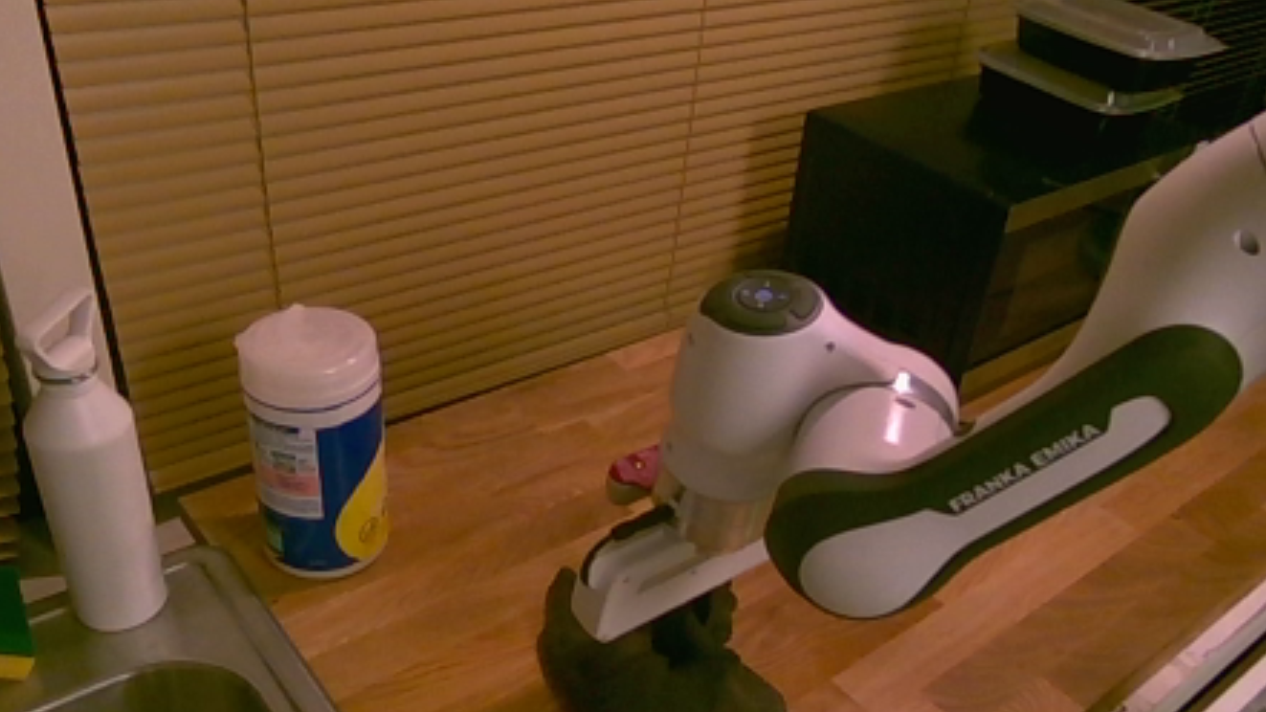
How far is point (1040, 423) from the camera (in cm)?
54.7
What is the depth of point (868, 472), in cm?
60.8
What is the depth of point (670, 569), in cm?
76.9
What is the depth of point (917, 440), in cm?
63.7
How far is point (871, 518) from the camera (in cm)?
59.2
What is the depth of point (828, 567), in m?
0.608
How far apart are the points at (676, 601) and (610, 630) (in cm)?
5.5
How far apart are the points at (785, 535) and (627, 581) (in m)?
0.152
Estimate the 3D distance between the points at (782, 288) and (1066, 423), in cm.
19.2
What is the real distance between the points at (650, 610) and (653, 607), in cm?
0.3
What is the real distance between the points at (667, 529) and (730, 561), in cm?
7.2
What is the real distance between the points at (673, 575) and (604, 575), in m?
0.055
